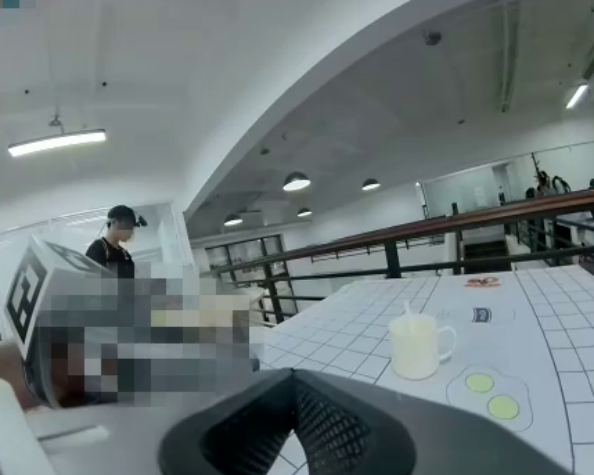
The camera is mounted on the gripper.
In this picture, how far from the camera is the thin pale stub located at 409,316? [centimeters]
33.3 centimeters

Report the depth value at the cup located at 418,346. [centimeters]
26.9 centimeters

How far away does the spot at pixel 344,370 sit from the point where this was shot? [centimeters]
35.3 centimeters

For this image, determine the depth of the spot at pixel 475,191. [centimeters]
460.4 centimeters

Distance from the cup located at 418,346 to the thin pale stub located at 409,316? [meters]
0.070 meters

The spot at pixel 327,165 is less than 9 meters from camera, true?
yes

